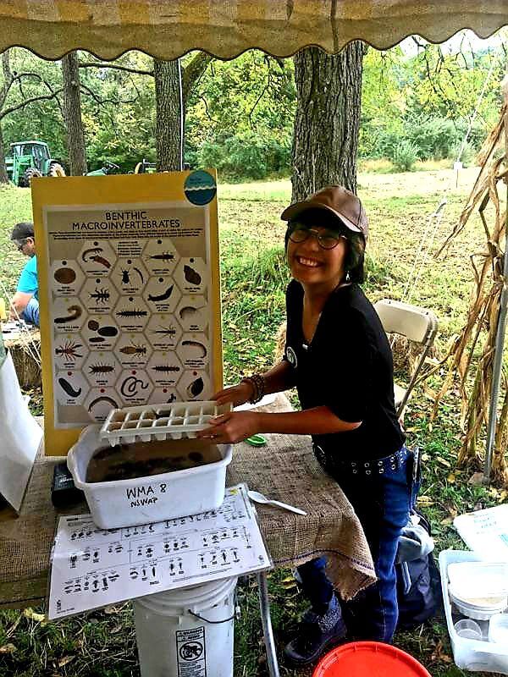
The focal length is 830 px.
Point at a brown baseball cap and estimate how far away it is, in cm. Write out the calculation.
Pixel: (334, 206)
Endpoints: (289, 205), (366, 214)
Apparent size = sqrt((366 - 289)^2 + (214 - 205)^2) = 78 px
Actual size: about 17.8 cm
Depth = focal length * actual size / apparent size = 830 * 17.8 / 78 = 189.4 cm
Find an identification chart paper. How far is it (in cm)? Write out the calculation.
Pixel: (125, 294)
Endpoints: (64, 452), (146, 175)
Apparent size = sqrt((146 - 64)^2 + (452 - 175)^2) = 289 px
Actual size: about 68.3 cm
Depth = focal length * actual size / apparent size = 830 * 68.3 / 289 = 196.2 cm
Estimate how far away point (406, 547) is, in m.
2.540
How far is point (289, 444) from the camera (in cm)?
212.6
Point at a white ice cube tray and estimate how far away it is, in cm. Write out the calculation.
Pixel: (160, 421)
Endpoints: (101, 431), (231, 409)
Apparent size = sqrt((231 - 101)^2 + (431 - 409)^2) = 132 px
Actual size: about 29.2 cm
Depth = focal length * actual size / apparent size = 830 * 29.2 / 132 = 183.6 cm
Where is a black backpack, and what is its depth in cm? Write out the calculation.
Pixel: (416, 574)
Endpoints: (415, 509), (416, 626)
Apparent size = sqrt((416 - 415)^2 + (626 - 509)^2) = 117 px
Actual size: about 36.4 cm
Depth = focal length * actual size / apparent size = 830 * 36.4 / 117 = 258.2 cm
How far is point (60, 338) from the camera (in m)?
1.972
